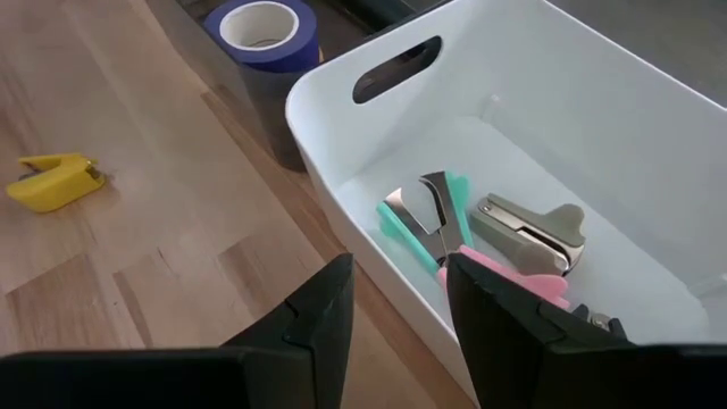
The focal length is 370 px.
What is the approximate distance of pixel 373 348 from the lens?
0.569 feet

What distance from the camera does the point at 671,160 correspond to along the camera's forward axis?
0.538 feet

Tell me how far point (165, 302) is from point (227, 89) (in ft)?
0.45

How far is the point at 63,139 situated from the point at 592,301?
1.049ft

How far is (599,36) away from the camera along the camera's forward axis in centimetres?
16.1

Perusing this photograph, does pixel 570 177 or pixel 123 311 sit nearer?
pixel 123 311

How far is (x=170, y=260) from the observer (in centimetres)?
19.1

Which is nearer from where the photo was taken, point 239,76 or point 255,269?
point 239,76

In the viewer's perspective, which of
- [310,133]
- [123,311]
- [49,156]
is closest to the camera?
[310,133]

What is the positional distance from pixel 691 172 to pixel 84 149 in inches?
12.74

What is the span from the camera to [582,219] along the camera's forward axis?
0.550 feet

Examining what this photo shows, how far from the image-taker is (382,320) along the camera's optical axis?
7.08 inches

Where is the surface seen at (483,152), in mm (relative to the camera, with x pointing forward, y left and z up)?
(228, -69, 32)

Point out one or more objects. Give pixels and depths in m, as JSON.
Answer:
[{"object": "grey staple remover", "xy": [528, 227], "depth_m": 0.177}, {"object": "purple tape roll", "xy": [261, 27], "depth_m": 0.216}, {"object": "teal staple remover", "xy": [428, 241], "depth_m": 0.178}, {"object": "yellow stapler", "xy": [51, 181], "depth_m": 0.192}]

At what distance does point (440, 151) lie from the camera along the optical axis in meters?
0.23

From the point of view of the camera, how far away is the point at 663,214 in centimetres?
17.9

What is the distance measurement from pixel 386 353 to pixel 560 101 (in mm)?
155

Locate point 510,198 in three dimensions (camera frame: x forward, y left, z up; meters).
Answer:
(0.213, -0.080, 0.004)
